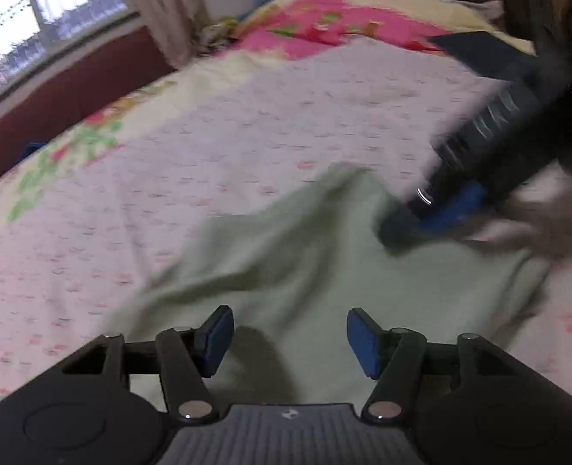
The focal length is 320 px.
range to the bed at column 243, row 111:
490 millimetres
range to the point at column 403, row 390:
64 millimetres
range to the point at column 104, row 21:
1537 millimetres
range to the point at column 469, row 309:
155 millimetres
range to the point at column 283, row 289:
189 millimetres
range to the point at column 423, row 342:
91 millimetres
